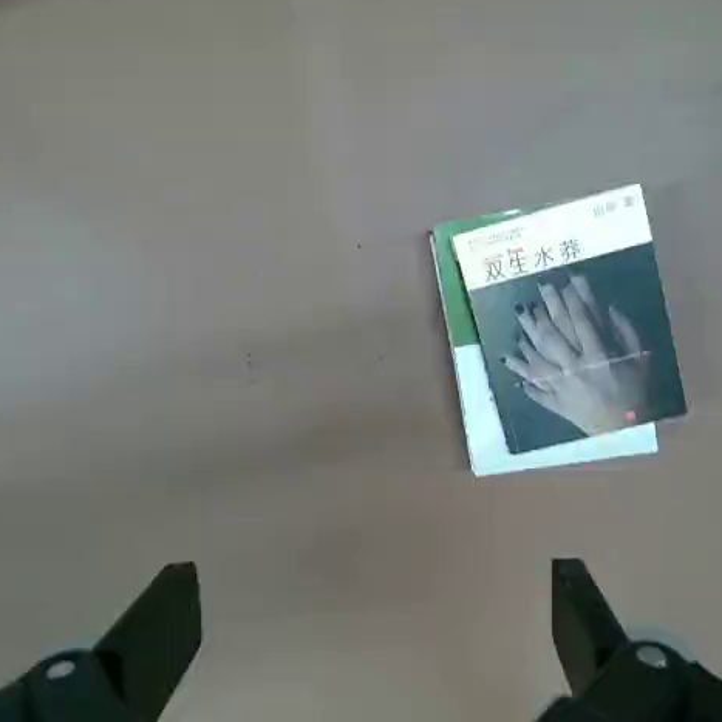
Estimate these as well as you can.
Q1. Where does the thicker green-and-white book at (463, 353) sit relative to the end effector, in its frame, along all three axes (cm)? No need to be exact. Say it as you would aloud.
A1. Five centimetres to the right, one centimetre up, forty centimetres forward.

